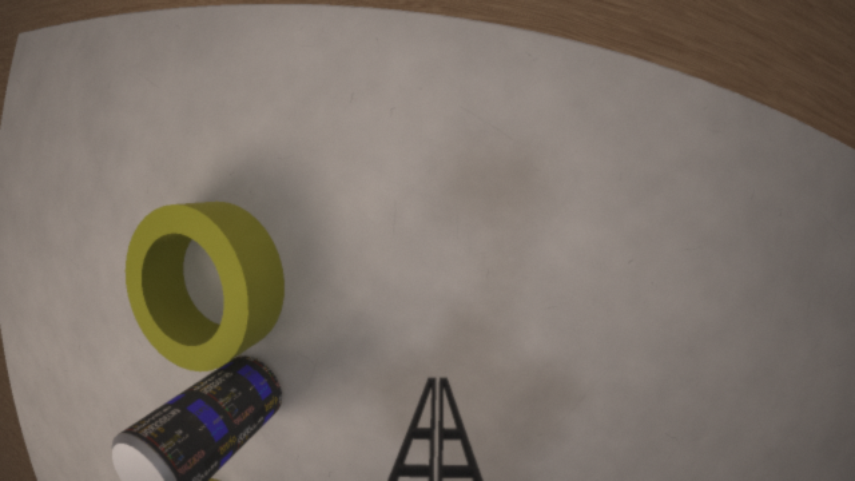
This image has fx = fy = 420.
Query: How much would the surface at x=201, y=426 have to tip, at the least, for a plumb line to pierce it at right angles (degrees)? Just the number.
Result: 90
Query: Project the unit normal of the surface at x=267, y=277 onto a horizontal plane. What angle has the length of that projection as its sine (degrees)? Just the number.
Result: 90
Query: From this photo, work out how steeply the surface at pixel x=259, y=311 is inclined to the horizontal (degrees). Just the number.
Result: 90
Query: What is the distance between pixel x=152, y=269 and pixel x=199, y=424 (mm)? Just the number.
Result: 122
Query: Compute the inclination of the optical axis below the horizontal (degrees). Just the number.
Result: 79
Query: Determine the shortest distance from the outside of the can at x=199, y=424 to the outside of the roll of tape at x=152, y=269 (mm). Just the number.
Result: 5
